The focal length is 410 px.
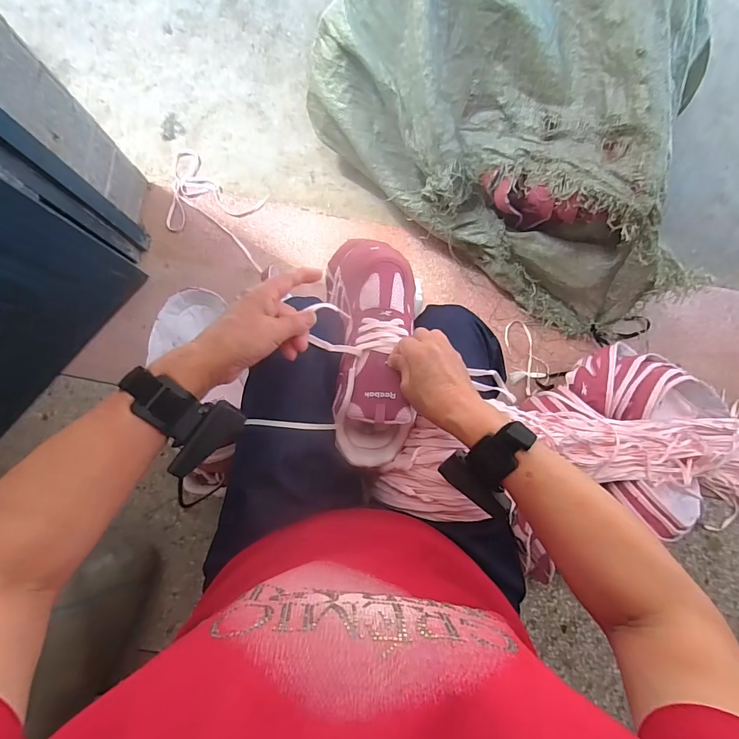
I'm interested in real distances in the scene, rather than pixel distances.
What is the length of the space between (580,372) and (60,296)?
103.0 cm

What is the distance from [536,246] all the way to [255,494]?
753 millimetres

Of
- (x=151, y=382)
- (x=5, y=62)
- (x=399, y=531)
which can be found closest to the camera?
(x=151, y=382)

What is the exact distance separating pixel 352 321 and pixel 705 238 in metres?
1.151

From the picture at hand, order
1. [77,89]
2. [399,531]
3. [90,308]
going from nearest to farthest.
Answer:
[399,531], [90,308], [77,89]

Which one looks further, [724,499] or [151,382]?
[724,499]

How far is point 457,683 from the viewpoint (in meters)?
0.176

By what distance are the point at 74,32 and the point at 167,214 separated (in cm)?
74.9

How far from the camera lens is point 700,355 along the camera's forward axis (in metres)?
1.019

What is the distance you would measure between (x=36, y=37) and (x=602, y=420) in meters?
1.808

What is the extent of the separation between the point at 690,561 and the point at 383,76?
123.8cm

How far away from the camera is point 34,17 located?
3.935 ft

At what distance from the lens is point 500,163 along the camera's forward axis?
0.793m

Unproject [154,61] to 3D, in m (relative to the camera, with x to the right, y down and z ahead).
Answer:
(-0.613, -0.879, 1.162)

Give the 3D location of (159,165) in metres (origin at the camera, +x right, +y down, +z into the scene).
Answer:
(-0.538, -0.522, 1.043)

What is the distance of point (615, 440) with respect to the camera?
2.423 feet

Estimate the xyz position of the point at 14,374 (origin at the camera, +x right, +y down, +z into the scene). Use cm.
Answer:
(-71.4, 1.0, 81.8)

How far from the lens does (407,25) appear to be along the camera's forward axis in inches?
31.07

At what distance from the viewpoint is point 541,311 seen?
0.943 meters

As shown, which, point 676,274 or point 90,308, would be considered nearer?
point 676,274

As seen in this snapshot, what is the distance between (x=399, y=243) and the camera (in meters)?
0.992

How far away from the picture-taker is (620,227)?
0.713 metres

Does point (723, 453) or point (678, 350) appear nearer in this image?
point (723, 453)
